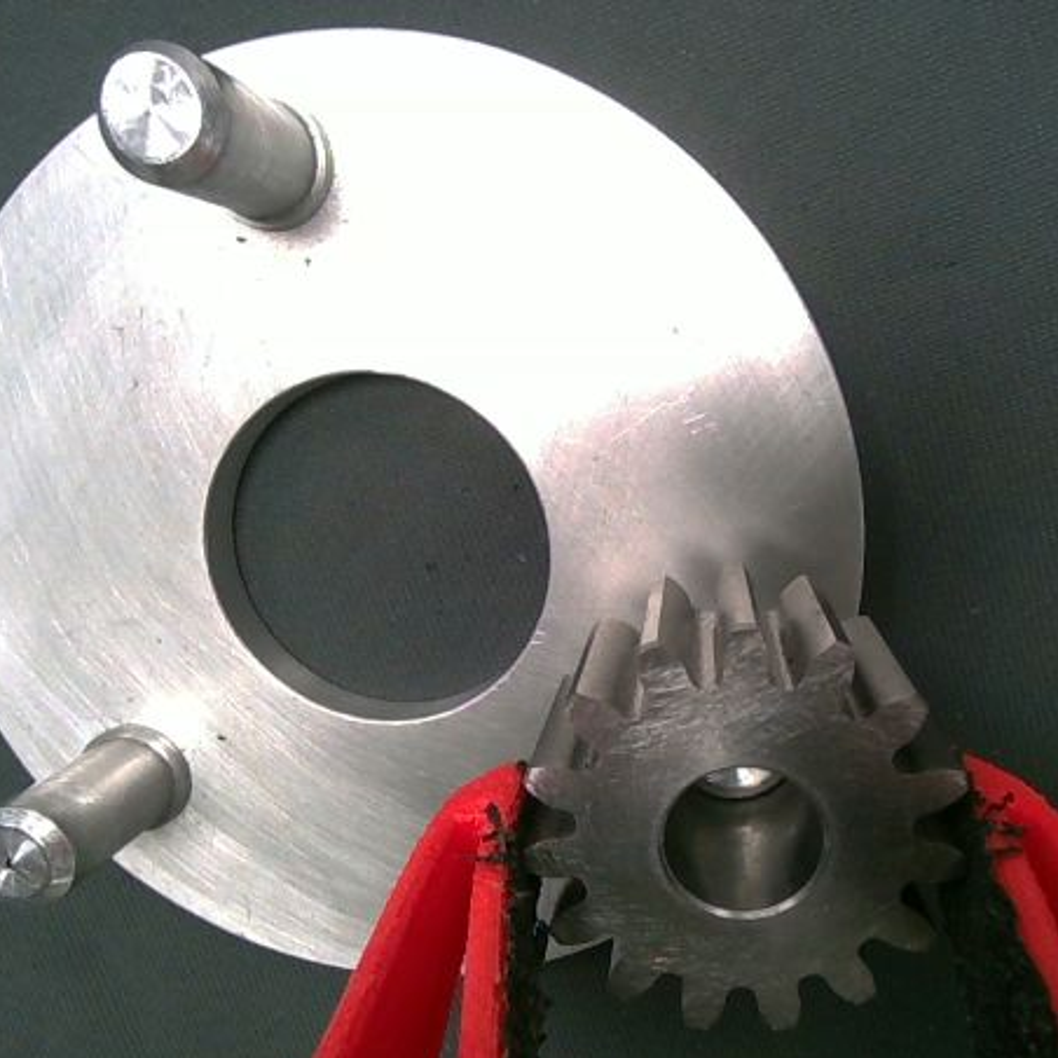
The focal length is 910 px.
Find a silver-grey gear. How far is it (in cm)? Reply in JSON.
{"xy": [733, 794], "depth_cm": 9.3}
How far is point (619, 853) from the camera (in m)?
0.082
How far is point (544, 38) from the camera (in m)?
0.119
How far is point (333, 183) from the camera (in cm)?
11.9
